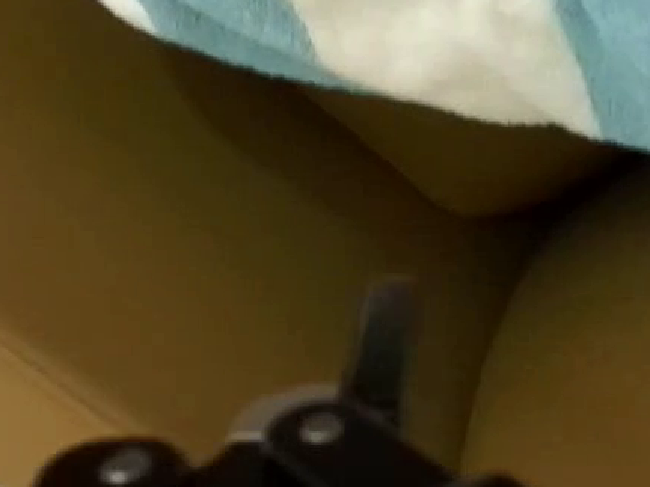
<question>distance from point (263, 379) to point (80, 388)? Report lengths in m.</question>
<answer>It comes to 0.088 meters.</answer>
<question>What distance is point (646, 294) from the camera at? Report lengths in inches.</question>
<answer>It's roughly 20.1 inches from the lens.</answer>
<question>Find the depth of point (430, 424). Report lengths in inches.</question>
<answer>Somewhere near 23.1 inches.</answer>
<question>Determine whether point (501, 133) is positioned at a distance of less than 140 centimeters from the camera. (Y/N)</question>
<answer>Y.</answer>
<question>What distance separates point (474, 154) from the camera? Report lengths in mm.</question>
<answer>Roughly 643 millimeters from the viewpoint.</answer>
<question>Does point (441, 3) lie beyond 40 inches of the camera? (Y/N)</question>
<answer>N.</answer>
